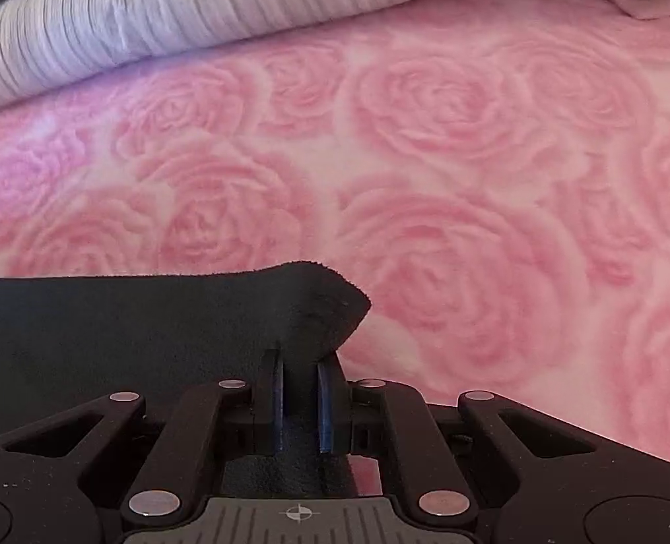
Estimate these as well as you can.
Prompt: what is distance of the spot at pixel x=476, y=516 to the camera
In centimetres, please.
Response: Close to 5.7 centimetres.

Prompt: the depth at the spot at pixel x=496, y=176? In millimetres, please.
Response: About 232 millimetres from the camera.

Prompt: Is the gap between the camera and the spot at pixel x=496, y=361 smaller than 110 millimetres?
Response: No

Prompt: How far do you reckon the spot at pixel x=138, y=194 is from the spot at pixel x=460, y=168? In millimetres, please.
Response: Somewhere around 178 millimetres.

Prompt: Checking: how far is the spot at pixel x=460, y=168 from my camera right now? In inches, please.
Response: The spot at pixel x=460, y=168 sits about 9.4 inches away.

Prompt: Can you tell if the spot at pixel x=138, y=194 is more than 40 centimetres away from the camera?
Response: No

